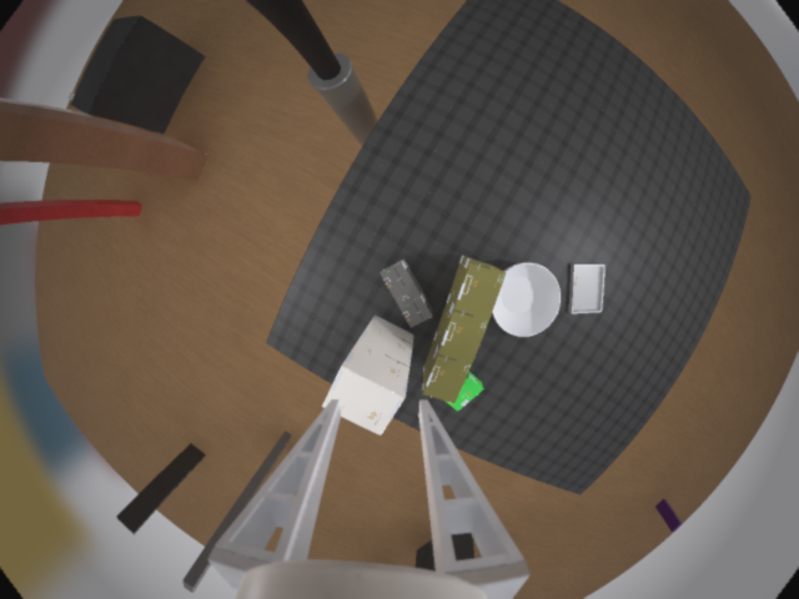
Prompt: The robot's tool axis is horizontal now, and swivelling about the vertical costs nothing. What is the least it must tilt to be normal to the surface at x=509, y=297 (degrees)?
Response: Approx. 90°.

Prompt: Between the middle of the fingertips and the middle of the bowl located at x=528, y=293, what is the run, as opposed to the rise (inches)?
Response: Approx. 8 inches.

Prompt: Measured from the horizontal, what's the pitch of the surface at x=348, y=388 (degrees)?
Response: Approx. 0°.

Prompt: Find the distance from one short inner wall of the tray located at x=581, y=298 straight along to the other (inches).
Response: Approx. 3 inches.

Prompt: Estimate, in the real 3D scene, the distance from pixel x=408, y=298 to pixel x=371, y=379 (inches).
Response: Approx. 7 inches.

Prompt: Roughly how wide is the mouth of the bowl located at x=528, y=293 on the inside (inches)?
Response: Approx. 5 inches.

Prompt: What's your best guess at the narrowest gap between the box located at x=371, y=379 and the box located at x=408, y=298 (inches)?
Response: Approx. 1 inch.

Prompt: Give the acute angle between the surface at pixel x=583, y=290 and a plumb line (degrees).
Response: Approx. 90°.

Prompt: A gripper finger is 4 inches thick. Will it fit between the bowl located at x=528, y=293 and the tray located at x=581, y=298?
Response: No.

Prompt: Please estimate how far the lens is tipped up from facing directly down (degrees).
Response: Approx. 13°.

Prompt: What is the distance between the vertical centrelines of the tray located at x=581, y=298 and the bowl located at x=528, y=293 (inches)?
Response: Approx. 6 inches.

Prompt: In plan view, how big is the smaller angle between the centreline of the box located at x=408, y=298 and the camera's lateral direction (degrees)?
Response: Approx. 60°.

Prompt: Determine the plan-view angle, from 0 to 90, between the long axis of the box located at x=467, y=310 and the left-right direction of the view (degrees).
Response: Approx. 73°.

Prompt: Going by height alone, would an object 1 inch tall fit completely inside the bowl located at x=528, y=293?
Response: Yes.

